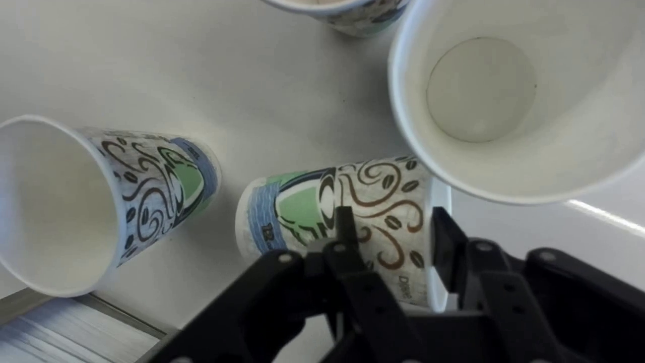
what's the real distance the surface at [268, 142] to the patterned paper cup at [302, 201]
3.4 in.
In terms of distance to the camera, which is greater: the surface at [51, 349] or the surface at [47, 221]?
The surface at [51, 349].
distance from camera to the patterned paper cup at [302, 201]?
7.7 in.
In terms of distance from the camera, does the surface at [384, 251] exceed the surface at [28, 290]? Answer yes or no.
No.
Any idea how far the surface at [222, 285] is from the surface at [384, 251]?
7.2 in.
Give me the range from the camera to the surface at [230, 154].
10.9 in.
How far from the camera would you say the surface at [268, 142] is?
10.5 in.
